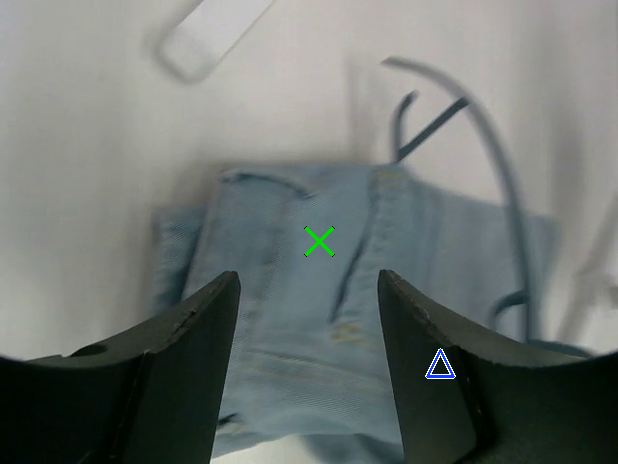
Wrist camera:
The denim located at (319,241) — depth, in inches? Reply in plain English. Relative to the camera, the denim located at (319,241) sits at a depth of 10.3 in.
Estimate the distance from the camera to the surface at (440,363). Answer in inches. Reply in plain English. The distance from the camera to the surface at (440,363) is 3.2 in.
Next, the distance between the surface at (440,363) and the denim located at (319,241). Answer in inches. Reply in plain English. The surface at (440,363) and the denim located at (319,241) sit about 7.2 in from each other.
